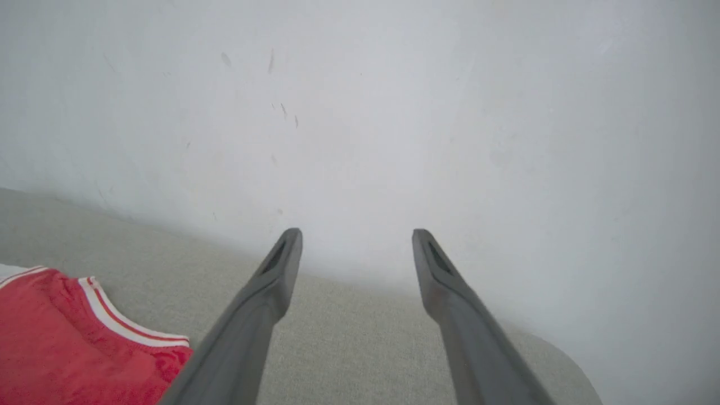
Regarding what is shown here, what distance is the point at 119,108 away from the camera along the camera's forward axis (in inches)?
15.68

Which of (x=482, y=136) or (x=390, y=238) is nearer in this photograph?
(x=482, y=136)

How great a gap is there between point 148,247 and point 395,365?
1.204ft

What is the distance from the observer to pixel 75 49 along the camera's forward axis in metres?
0.361

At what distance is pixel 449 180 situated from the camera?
0.358 meters

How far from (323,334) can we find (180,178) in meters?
0.338

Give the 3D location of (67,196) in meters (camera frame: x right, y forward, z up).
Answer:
(-0.586, 0.533, 0.013)

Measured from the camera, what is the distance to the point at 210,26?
31.6 centimetres

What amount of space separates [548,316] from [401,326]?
0.260 metres

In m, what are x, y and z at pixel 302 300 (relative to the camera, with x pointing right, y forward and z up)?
(-0.071, 0.356, -0.126)

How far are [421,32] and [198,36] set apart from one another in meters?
0.261

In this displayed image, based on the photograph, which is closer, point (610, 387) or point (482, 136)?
point (482, 136)

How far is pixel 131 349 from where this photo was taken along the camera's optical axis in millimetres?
260

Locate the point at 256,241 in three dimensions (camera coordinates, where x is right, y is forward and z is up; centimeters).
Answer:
(-17.8, 48.5, -6.8)

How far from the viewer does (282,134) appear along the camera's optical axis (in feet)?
1.219

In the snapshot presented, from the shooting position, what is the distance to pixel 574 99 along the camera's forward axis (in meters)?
0.284

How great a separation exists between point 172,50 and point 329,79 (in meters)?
0.204

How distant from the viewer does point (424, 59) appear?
0.964 ft

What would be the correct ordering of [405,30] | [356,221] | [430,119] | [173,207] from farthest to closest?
[173,207]
[356,221]
[430,119]
[405,30]

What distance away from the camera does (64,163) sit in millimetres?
484

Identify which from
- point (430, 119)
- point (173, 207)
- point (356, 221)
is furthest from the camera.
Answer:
point (173, 207)

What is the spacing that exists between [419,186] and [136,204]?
0.506 m

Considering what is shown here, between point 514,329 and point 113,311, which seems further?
point 514,329
